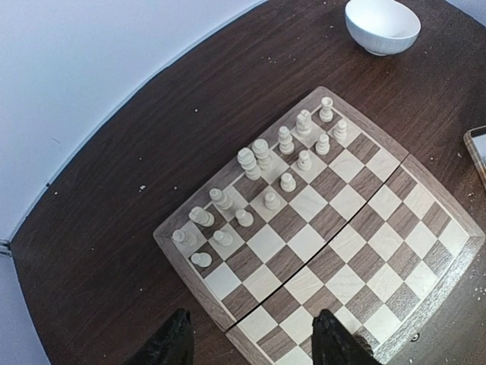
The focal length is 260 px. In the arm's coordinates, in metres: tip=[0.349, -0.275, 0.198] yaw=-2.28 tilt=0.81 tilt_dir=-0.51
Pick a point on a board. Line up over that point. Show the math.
Board: at (163, 242)
Where the gripper would land: (285, 298)
Gap right in the image: about -0.140 m
Gap up in the image: about 0.060 m
Image right, in the arm's axes = (cos(yaw), sin(yaw)) = (cos(-2.28), sin(-2.28)) = (-0.651, -0.759)
Image up, in the arm's axes = (-sin(yaw), cos(yaw)) = (0.759, -0.651)
Move = gap right * image right + gap up * image up = -0.140 * (-0.651, -0.759) + 0.060 * (0.759, -0.651) = (0.137, 0.067) m
Goal = tip + move = (0.349, -0.275) + (0.137, 0.067) = (0.486, -0.208) m
Length of the move = sqrt(0.137^2 + 0.067^2) = 0.153 m
Lined up already (within 0.02 m)? 0.153 >= 0.02, so no
